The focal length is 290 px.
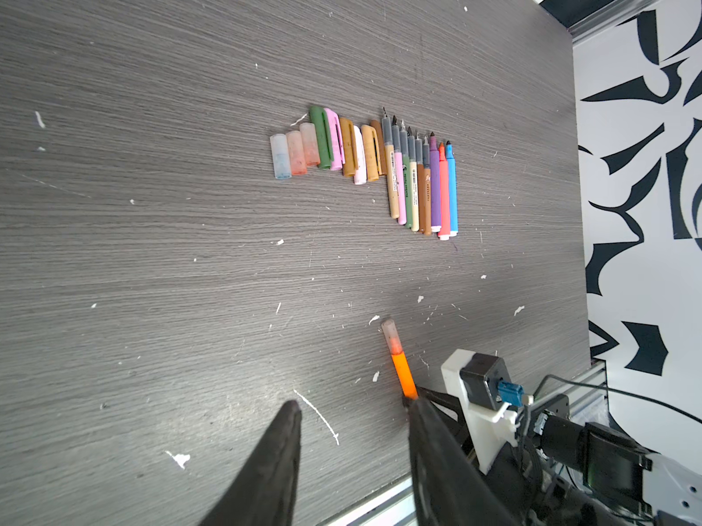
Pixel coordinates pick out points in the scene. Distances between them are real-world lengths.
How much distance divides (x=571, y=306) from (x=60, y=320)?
2.539ft

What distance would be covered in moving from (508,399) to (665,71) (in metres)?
0.761

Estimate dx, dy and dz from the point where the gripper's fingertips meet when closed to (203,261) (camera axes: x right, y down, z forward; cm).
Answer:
(-12.2, -4.9, 15.0)

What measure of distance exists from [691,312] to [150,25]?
929 mm

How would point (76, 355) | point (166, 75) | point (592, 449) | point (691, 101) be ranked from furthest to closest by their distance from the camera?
point (691, 101), point (592, 449), point (166, 75), point (76, 355)

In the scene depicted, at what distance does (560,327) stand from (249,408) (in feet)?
1.953

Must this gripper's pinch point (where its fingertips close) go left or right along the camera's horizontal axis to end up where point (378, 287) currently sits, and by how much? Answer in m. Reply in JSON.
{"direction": "right", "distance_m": 0.032}

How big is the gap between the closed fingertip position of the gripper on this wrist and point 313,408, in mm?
223

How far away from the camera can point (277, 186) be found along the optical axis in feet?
0.918

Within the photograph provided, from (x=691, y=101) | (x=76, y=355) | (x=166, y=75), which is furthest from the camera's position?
(x=691, y=101)

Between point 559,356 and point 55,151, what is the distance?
0.754 m

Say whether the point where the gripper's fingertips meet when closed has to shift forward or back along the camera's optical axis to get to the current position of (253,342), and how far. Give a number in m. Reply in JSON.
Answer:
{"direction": "forward", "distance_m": 0.171}

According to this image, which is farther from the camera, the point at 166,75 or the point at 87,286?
the point at 166,75

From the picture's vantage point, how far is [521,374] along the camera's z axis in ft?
1.650

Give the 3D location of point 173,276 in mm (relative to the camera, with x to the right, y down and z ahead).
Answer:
(-140, 10, 235)

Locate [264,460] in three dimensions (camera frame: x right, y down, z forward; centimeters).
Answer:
(-2.0, 4.2, 7.0)

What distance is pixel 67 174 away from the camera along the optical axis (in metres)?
0.201

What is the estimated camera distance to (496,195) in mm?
476

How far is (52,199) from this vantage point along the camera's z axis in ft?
0.648

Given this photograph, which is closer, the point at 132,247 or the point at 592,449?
the point at 132,247

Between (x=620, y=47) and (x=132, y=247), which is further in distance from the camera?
(x=620, y=47)

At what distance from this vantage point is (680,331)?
58.4cm

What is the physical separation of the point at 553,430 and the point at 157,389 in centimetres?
56.2

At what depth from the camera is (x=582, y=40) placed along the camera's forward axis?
2.242ft

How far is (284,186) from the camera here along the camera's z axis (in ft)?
0.933

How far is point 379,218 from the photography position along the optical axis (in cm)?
34.5

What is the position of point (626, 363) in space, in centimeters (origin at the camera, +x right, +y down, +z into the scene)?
(61.5, 20.9, 65.8)
